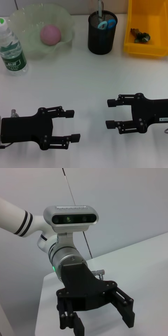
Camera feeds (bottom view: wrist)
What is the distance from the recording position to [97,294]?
30.9cm

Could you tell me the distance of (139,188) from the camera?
0.811 m

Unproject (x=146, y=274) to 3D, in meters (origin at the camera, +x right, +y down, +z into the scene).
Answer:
(0.166, 0.060, 0.553)

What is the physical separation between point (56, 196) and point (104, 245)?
26.2 cm

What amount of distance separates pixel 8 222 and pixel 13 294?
44.9 cm

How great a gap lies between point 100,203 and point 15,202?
0.307 m

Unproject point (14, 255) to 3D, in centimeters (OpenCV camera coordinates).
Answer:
(-25.6, 1.1, 81.2)

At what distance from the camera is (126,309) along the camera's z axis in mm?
294

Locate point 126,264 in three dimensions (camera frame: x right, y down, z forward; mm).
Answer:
(135, 41, 666)

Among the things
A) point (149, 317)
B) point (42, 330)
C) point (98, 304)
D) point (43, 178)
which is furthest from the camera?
point (43, 178)

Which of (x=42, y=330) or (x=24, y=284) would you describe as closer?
(x=42, y=330)

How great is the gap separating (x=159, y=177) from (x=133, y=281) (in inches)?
19.01

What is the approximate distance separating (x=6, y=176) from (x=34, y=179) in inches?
3.64

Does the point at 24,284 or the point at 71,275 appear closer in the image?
the point at 71,275

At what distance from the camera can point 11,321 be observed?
2.884 ft

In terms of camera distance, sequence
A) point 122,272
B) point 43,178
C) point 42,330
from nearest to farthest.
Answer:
point 42,330 < point 122,272 < point 43,178

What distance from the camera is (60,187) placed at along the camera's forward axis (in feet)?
2.544

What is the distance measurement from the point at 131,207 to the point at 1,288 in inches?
23.30

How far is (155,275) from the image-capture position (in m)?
0.530

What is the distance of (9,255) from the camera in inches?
31.89

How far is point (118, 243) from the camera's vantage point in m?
0.857

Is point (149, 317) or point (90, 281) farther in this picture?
point (149, 317)

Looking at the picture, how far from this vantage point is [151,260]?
0.634 m
